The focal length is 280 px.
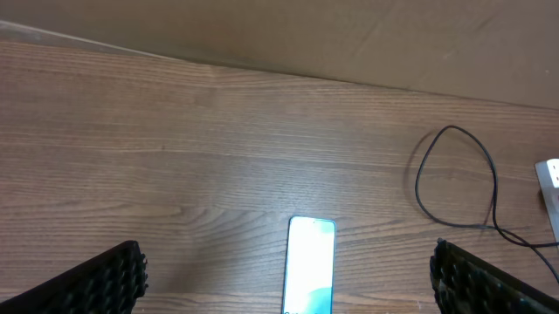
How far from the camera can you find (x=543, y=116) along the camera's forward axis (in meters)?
0.612

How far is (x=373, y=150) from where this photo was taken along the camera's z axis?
0.520 metres

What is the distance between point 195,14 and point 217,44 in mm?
65

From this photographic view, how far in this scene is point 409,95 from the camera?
1.853ft

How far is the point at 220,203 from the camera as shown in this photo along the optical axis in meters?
0.449

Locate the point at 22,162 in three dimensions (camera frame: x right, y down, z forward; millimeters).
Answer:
(-383, 7, 417)

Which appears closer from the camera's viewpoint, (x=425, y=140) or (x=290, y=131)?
(x=290, y=131)

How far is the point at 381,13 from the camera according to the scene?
0.385 metres

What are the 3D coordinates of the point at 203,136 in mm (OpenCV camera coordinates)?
(-127, -35, 473)

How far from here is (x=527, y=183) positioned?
1.834ft

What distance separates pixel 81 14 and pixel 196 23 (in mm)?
187

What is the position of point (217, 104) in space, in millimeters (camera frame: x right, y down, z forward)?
(-110, -93, 492)

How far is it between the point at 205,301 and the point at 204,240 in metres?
0.086

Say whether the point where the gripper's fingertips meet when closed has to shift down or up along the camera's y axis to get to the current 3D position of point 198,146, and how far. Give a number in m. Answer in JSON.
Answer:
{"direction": "up", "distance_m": 0.051}

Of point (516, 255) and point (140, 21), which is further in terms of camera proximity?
point (516, 255)

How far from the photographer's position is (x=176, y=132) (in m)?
0.467

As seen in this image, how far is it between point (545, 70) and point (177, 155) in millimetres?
641

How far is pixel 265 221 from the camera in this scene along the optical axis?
1.489ft

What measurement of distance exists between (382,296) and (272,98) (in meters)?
0.379

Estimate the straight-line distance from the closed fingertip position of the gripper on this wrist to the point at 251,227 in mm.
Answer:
364

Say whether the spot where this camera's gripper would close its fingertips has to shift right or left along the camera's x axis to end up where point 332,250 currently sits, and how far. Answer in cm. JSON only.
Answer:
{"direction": "right", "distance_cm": 8.4}

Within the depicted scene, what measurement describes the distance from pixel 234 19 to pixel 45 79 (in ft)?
1.055

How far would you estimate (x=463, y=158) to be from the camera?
21.60 inches

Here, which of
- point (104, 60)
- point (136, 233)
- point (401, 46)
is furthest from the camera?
point (104, 60)

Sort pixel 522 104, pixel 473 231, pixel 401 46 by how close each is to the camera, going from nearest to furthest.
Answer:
pixel 401 46 → pixel 473 231 → pixel 522 104

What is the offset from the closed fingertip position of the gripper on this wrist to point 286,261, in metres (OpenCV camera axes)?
(0.010, 0.128, 0.347)

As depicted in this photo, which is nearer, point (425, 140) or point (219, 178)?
point (219, 178)
